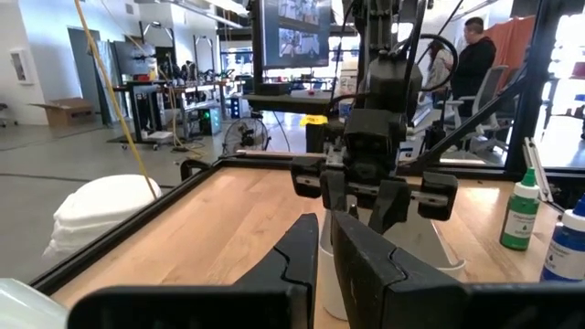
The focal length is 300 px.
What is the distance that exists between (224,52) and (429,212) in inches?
200.06

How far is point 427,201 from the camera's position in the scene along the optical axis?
0.302 metres

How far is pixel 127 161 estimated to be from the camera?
11.957 feet

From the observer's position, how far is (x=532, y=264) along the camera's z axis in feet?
1.303

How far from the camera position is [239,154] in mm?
865

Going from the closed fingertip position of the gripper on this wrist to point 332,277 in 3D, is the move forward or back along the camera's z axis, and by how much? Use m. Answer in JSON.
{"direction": "forward", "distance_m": 0.188}

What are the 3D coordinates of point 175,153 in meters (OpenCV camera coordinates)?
(-1.565, -0.186, 3.868)

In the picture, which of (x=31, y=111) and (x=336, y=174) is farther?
(x=31, y=111)

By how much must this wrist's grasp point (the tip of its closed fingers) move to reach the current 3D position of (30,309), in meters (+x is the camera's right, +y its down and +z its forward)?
(-0.157, 0.059, 0.054)

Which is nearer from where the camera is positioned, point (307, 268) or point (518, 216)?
point (307, 268)

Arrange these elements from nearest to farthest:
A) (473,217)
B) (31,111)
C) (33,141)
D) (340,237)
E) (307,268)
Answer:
1. (307,268)
2. (340,237)
3. (473,217)
4. (33,141)
5. (31,111)

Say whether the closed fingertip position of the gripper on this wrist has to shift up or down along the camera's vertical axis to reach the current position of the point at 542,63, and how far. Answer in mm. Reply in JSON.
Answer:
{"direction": "up", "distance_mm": 237}

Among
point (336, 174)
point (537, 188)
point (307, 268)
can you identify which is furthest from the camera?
point (537, 188)

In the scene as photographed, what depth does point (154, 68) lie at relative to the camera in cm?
398.8

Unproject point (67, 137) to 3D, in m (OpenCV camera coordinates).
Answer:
(-3.762, -0.508, 4.850)

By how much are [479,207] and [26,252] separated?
2449 mm

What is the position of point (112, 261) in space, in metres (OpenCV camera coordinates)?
(-0.259, 0.133, 0.418)

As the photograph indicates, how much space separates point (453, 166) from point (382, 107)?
523 mm

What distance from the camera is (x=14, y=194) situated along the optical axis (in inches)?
108.05

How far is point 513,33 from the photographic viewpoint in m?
2.842

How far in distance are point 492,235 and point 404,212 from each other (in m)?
0.263

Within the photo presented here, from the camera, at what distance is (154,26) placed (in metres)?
4.301

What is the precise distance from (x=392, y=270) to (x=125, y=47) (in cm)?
465.0

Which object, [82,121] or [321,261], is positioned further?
[82,121]

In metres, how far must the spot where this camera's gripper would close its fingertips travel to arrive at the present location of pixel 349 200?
0.235

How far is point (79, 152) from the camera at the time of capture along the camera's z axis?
13.386 ft

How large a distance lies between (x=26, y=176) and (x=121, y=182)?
9.309 feet
